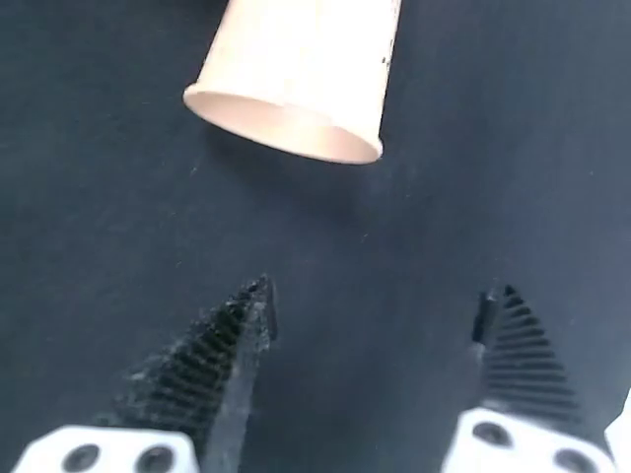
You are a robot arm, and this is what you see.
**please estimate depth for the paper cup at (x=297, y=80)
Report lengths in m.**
0.141 m

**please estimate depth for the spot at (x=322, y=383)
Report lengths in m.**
0.245 m

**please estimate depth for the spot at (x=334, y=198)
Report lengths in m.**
0.229 m

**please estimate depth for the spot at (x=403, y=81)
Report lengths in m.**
0.229 m

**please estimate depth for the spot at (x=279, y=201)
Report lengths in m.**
0.220 m

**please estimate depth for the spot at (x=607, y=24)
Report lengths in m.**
0.264 m

